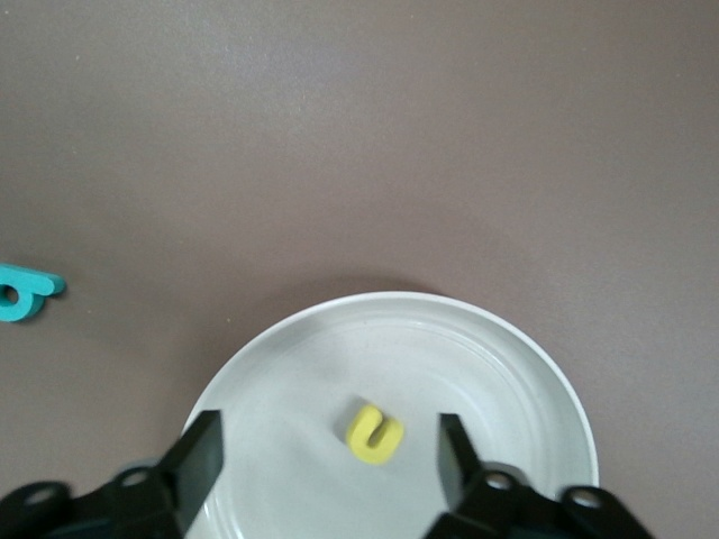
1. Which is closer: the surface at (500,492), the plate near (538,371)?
surface at (500,492)
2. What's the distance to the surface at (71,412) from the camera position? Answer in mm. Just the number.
210
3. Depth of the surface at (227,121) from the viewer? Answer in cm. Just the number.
20.3
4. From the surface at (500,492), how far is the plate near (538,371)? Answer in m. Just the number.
0.111
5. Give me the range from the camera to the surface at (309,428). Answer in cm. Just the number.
21.3
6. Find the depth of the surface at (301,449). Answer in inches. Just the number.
8.4
